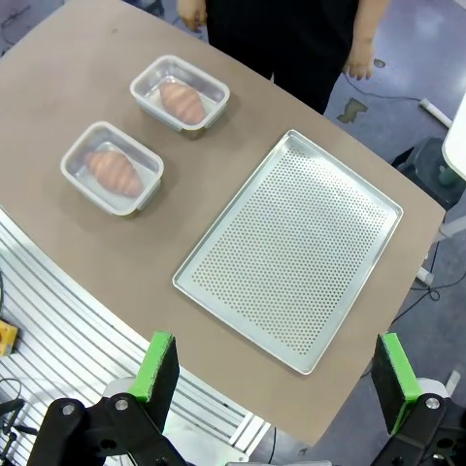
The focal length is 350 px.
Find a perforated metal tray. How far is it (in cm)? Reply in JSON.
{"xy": [290, 248], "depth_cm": 67.6}
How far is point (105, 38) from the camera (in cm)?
71.2
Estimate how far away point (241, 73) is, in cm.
75.1
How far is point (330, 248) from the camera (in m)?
0.69
